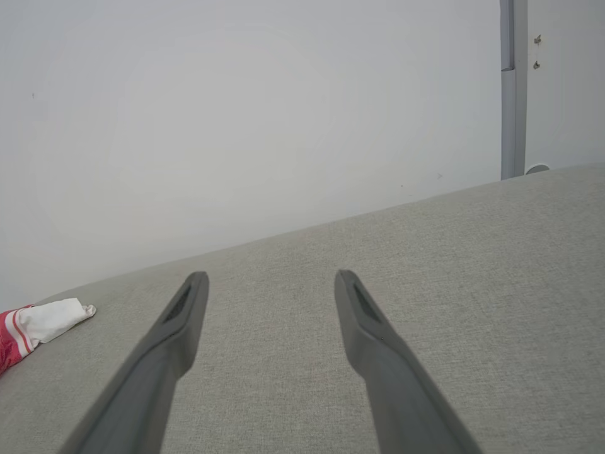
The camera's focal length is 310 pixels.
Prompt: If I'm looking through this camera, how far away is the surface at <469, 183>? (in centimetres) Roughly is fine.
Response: It's 61 centimetres away.

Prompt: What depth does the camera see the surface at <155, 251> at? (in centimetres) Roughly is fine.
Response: Roughly 69 centimetres from the viewpoint.

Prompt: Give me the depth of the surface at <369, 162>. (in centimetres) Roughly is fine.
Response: I'd estimate 59 centimetres.

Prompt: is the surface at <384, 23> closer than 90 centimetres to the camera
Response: Yep

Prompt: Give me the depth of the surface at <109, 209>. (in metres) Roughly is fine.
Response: It's roughly 0.64 metres from the lens.

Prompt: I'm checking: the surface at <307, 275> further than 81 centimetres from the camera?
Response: Nope

